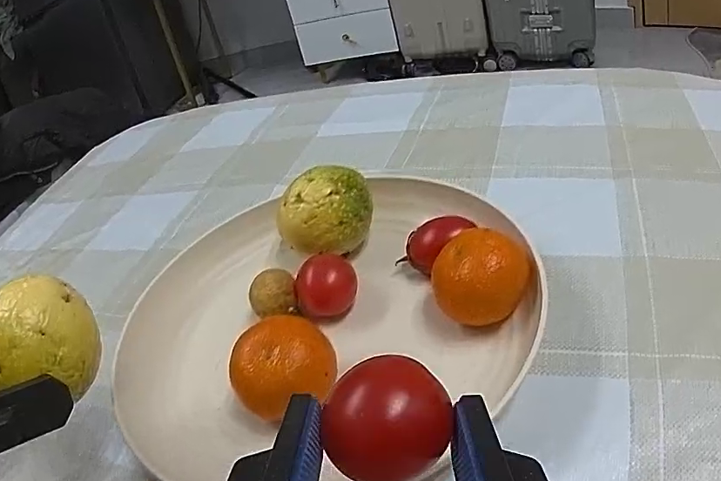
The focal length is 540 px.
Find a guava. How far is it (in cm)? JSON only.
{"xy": [324, 207], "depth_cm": 25.7}
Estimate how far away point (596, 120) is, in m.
0.355
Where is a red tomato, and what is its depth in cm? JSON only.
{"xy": [387, 417], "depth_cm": 11.1}
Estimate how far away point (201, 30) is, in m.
2.075
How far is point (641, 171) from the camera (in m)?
0.297
